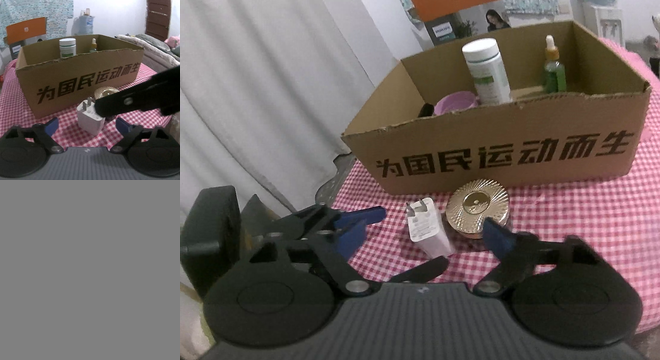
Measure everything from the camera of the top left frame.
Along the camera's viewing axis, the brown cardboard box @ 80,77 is 0.19 meters out.
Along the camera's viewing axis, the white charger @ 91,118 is 0.14 meters out.
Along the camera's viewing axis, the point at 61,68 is 0.16 meters out.
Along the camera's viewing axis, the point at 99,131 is 0.17 meters out.
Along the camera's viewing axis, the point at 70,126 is 0.18 meters out.
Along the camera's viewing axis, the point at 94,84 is 0.22 meters out.
